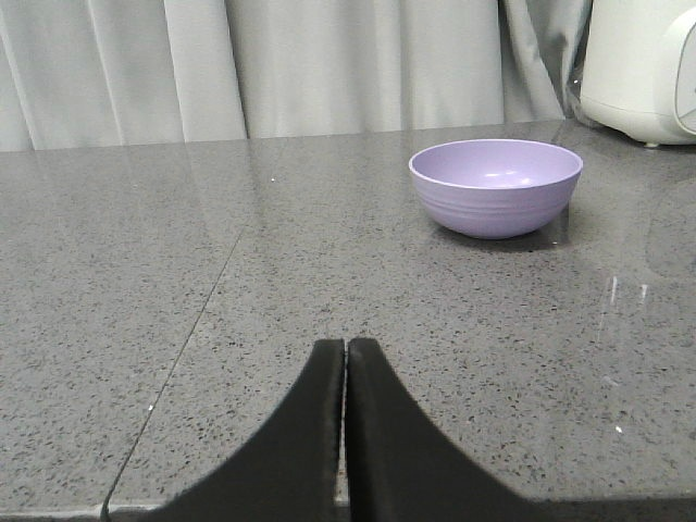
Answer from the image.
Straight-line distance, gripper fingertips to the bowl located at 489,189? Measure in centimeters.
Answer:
29.2 cm
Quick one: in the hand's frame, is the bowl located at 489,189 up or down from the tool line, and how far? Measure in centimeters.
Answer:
3.1 cm down
